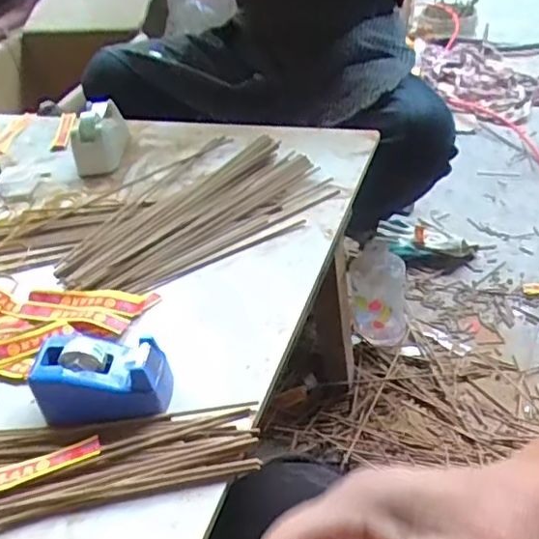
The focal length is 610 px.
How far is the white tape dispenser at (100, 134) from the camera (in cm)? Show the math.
Opposite edges: (101, 101), (101, 175)
Real size ≈ 10.0 cm
Size in pixels = 175 − 101 = 74 px
Depth = focal length × real size ÷ size in pixels = 610 × 10.0 ÷ 74 = 82.4 cm
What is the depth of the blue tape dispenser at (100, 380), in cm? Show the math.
Opposite edges: (28, 380), (173, 380)
Real size ≈ 11.5 cm
Size in pixels = 173 − 28 = 145 px
Depth = focal length × real size ÷ size in pixels = 610 × 11.5 ÷ 145 = 48.4 cm
